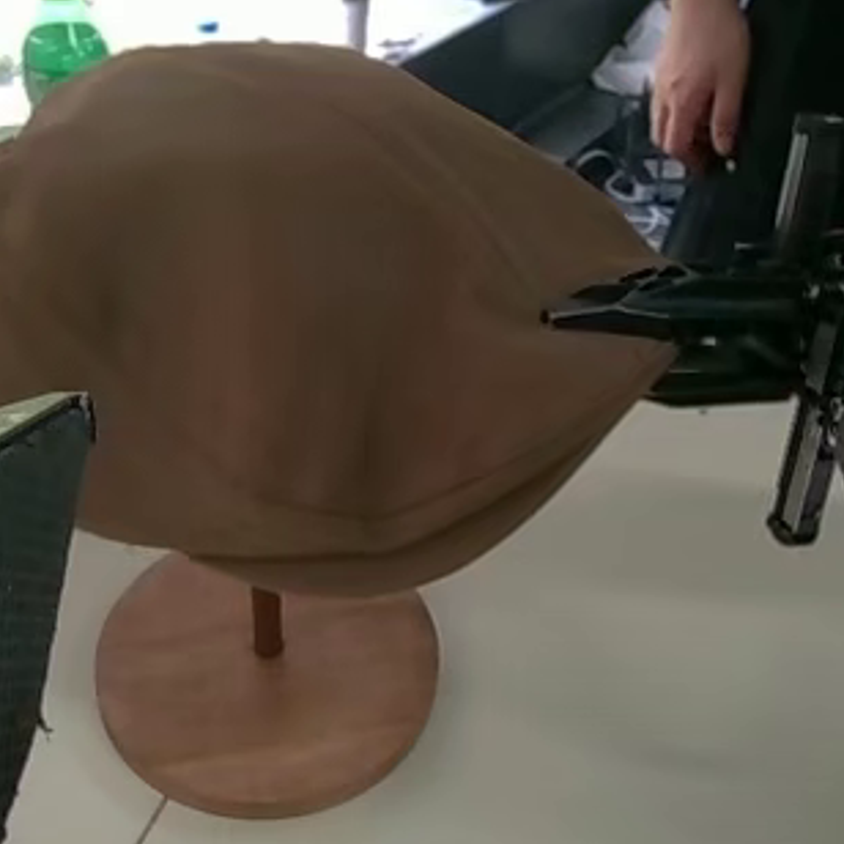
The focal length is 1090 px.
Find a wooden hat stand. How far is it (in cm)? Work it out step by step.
Location: (258, 702)
Edge pixels: (97, 669), (427, 721)
Apparent size = sqrt((427 - 97)^2 + (721 - 669)^2) = 334 px
True size ≈ 13.1 cm
Distance = focal length * true size / apparent size = 1090 * 13.1 / 334 = 42.8 cm
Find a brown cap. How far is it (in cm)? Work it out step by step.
Location: (289, 261)
Edge pixels: (9, 147), (550, 491)
Apparent size = sqrt((550 - 9)^2 + (491 - 147)^2) = 641 px
True size ≈ 16.7 cm
Distance = focal length * true size / apparent size = 1090 * 16.7 / 641 = 28.4 cm
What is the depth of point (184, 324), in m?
0.272
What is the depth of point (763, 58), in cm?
83.6
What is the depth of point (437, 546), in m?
0.266
